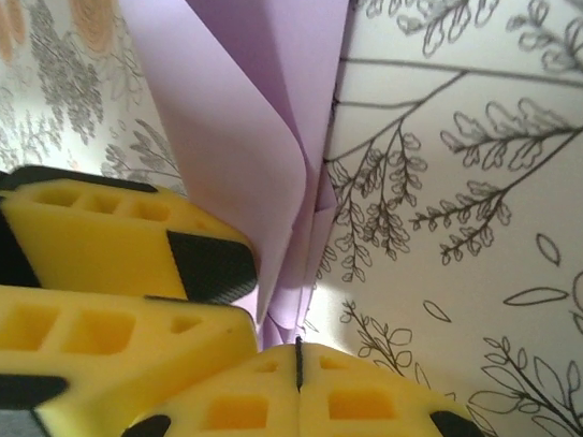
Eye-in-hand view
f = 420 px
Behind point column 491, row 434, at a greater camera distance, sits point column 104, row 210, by 0.038 m.
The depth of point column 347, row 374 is 0.076 m.
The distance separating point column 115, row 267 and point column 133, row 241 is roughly 0.010 m.
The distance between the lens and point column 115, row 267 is 0.108 m.
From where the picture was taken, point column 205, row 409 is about 0.066 m away.
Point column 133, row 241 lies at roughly 0.105 m from the camera.
